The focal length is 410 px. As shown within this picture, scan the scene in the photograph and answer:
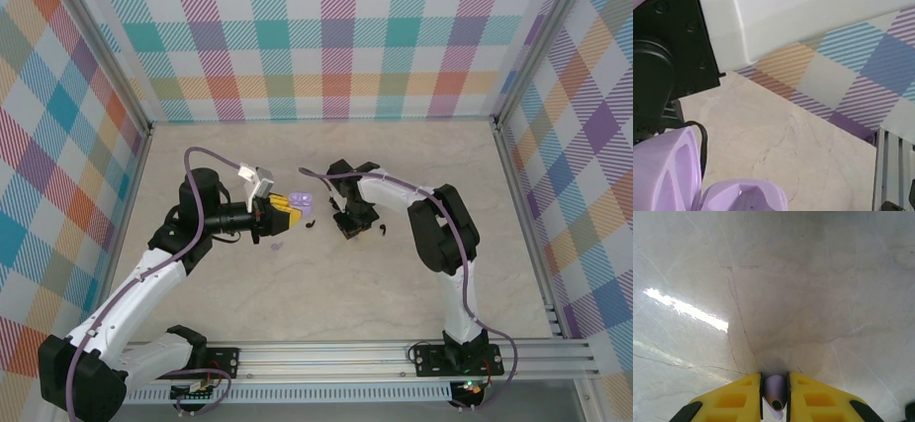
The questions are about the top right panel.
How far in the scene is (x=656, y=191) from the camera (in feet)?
0.217

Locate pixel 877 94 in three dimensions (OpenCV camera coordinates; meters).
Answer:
(0.190, -0.018, 0.788)

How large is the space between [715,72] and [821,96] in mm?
614

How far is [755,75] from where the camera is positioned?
82.7 centimetres

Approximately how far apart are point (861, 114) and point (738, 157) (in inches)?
12.96

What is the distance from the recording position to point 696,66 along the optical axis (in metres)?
0.208

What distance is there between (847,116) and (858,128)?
3.5 cm

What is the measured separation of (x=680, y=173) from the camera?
0.282ft

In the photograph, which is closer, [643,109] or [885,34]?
[643,109]

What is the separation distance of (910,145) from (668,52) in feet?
2.281

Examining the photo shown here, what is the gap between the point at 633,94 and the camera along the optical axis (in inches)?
7.60

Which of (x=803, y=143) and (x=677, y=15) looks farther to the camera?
(x=803, y=143)

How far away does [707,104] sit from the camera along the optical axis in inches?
24.96

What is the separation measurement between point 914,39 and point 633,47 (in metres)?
0.632

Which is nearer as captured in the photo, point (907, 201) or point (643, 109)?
point (643, 109)

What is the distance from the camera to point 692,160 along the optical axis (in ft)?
0.306

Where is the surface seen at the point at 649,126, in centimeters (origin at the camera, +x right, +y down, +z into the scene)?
(-6.6, 1.1, 21.4)

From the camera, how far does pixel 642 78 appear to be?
0.188 m

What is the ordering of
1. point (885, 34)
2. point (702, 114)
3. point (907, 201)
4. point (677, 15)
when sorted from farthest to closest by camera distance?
point (885, 34)
point (907, 201)
point (702, 114)
point (677, 15)

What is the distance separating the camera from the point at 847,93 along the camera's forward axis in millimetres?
801

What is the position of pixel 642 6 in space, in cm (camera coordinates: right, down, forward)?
(-5.8, -4.3, 18.0)

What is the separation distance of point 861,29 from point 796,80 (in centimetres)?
15.3

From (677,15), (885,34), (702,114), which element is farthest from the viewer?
(885,34)
